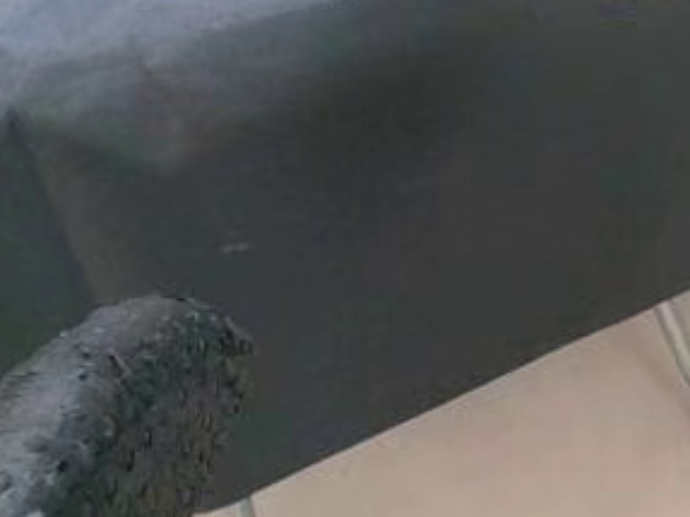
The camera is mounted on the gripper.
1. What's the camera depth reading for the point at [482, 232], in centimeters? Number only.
20.1
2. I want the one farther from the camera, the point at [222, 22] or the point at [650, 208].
point at [650, 208]
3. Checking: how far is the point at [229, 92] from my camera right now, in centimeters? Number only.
17.0
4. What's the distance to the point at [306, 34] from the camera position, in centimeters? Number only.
17.2
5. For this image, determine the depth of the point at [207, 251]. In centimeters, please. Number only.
18.0
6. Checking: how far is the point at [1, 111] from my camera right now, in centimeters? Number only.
16.2
